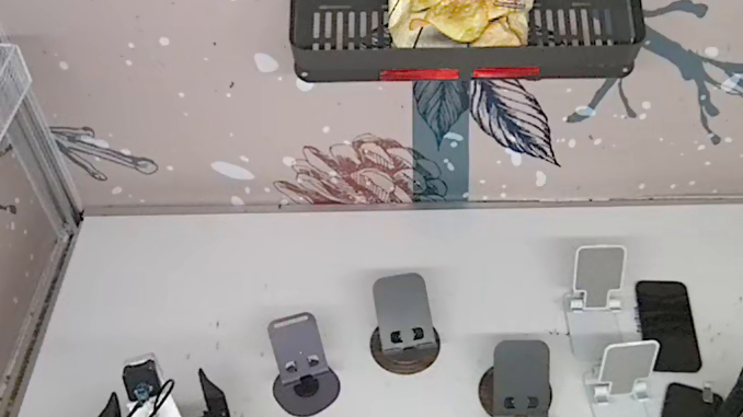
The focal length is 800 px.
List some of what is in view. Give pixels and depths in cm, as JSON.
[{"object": "grey round phone stand", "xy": [306, 385], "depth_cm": 102.4}]
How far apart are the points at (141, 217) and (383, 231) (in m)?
0.384
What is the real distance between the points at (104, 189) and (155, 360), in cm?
53.9
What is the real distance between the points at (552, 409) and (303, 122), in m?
0.539
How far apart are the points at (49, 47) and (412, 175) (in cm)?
54.0
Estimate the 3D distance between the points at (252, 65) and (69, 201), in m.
0.389
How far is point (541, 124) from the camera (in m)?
1.190
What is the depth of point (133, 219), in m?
1.256
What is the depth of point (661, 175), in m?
1.243
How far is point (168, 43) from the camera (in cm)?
107.1
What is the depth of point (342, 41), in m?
0.951
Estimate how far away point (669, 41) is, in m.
1.074
